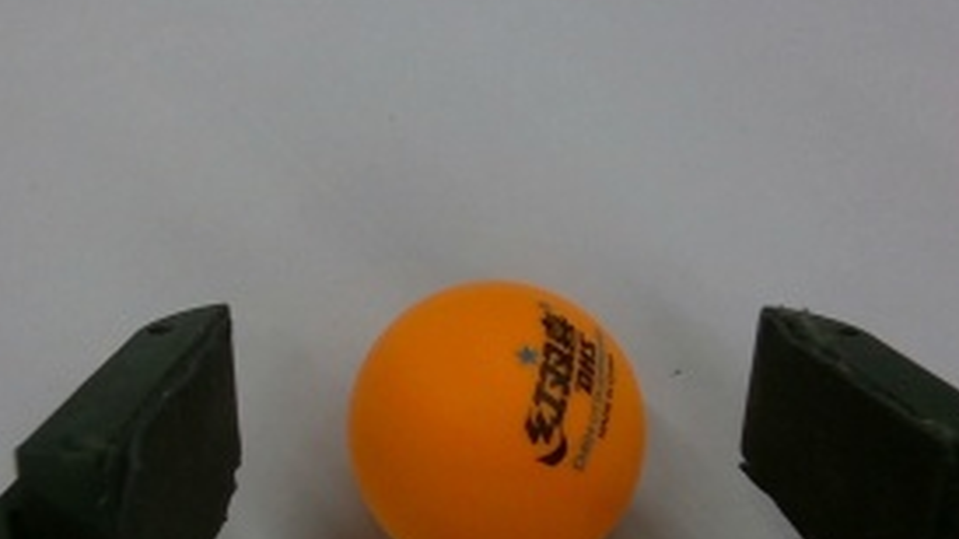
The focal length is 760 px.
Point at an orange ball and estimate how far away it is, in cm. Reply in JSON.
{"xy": [495, 428], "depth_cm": 8.6}
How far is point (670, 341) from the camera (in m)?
0.137
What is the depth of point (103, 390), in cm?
7.2
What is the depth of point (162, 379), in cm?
7.4
